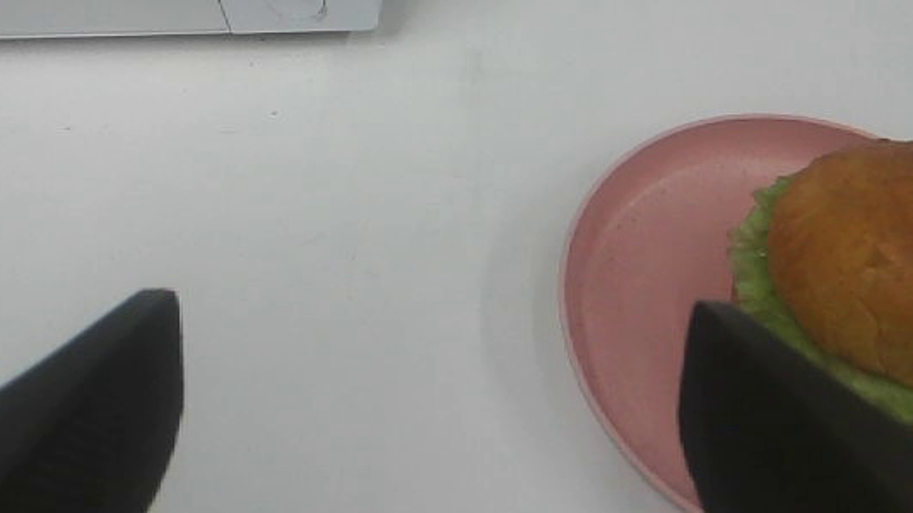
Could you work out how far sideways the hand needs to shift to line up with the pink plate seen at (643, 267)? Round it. I'd say 10 cm right.
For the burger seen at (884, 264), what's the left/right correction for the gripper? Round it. From here, 15 cm right.
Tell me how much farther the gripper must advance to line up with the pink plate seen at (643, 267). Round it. Something like 26 cm.
